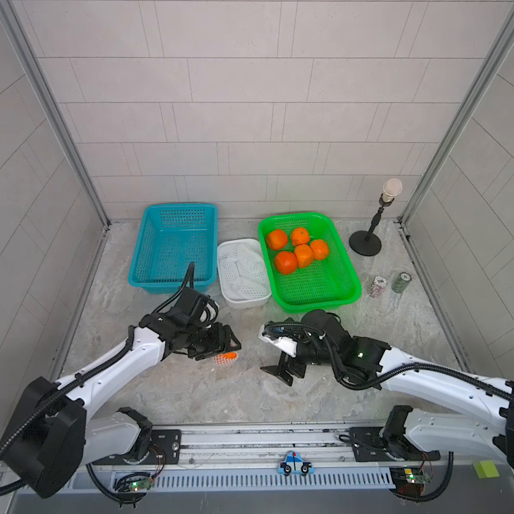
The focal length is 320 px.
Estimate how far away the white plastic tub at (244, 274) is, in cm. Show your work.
Actual size ≈ 22.3 cm
Edges: (240, 239), (248, 308)
Size in pixels = √((248 - 240)² + (308 - 239)²) = 69 px
Distance from the camera = focal length · actual size / size in pixels = 320 · 22.3 / 69 = 103.4 cm
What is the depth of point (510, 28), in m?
0.755
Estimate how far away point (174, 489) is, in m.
0.691
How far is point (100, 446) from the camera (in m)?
0.528
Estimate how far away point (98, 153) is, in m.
1.044
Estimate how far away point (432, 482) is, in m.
0.688
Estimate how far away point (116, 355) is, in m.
0.505
